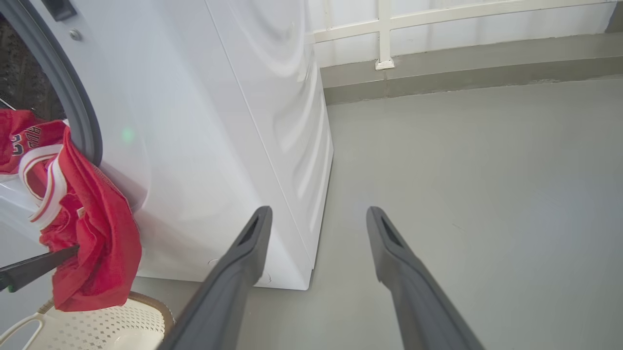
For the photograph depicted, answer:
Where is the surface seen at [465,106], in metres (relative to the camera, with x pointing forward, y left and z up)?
(0.744, -0.494, 0.216)

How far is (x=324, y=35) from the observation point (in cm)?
87.1

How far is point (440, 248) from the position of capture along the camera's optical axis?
0.438m

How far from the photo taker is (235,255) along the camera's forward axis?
2.86 inches

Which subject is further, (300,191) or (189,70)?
(300,191)

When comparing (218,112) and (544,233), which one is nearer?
(218,112)

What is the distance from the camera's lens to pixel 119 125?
23.1 centimetres

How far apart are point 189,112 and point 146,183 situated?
150 millimetres

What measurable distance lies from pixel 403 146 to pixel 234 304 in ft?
2.253

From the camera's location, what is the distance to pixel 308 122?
434 millimetres

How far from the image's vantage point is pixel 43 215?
29.2cm

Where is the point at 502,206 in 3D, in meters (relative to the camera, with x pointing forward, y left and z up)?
(0.470, -0.390, -0.065)

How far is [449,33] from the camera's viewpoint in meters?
0.888

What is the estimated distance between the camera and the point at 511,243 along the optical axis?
1.353ft

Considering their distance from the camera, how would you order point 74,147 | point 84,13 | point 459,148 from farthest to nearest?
1. point 459,148
2. point 74,147
3. point 84,13

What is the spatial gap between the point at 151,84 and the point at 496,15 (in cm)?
103.6

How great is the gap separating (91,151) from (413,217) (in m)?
0.538

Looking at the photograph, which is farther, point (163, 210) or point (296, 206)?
point (296, 206)

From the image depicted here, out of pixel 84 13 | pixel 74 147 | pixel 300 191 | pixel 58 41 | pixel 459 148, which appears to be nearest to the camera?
pixel 84 13

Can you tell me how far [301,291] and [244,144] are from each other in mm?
328

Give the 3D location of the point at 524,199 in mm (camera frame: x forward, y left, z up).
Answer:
(469, -437, -50)

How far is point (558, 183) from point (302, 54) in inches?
23.01

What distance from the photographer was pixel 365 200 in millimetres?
562
